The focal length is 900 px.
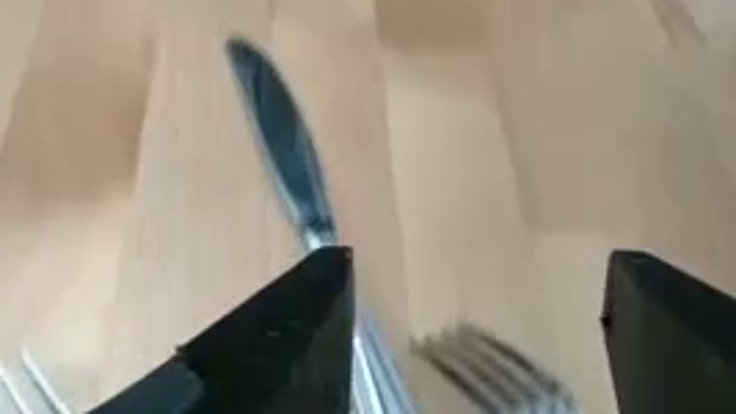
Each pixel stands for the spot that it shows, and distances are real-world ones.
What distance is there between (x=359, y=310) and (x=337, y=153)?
0.229 feet

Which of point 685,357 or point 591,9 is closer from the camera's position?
point 685,357

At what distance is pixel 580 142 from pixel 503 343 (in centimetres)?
10.6

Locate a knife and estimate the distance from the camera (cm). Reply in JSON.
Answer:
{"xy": [296, 169], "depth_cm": 32.3}

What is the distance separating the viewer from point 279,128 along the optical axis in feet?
1.10

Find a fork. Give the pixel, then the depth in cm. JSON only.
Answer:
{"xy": [516, 404], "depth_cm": 26.4}

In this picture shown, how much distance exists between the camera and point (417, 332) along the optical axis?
11.34 inches

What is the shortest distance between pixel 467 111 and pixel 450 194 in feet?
0.15

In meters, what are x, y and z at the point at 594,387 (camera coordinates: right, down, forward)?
(0.071, 0.056, 0.285)

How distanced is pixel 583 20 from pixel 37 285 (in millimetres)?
268

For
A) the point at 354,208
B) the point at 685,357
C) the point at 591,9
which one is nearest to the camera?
the point at 685,357

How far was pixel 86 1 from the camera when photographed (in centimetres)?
36.9

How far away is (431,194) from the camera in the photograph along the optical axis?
32.8 centimetres

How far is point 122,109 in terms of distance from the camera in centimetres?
33.3

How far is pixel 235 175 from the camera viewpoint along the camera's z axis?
1.048 feet

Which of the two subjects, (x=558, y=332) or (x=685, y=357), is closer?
(x=685, y=357)

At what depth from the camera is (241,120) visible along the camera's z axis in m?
0.34

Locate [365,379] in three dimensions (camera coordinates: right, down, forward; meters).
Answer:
(-0.001, 0.051, 0.272)

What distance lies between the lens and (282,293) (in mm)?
92
